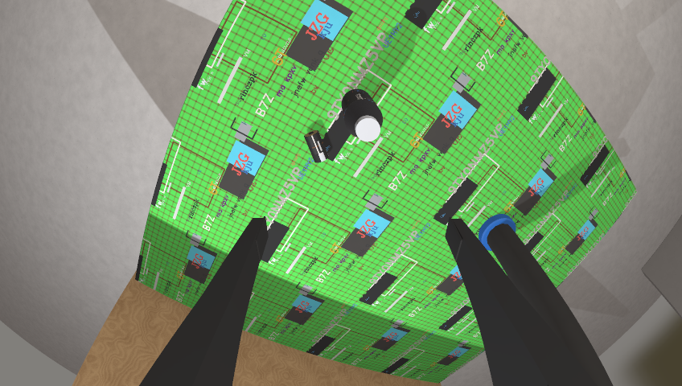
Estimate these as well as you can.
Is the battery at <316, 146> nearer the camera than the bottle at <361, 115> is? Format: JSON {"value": false}
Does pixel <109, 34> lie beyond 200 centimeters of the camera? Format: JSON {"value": false}
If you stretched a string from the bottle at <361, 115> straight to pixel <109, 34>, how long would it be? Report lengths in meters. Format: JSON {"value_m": 1.332}
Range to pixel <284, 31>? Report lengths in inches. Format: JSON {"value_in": 17.4}
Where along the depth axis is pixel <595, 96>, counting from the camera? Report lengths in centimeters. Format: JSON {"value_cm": 117.8}
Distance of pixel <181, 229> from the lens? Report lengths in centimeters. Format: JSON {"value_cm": 60.9}
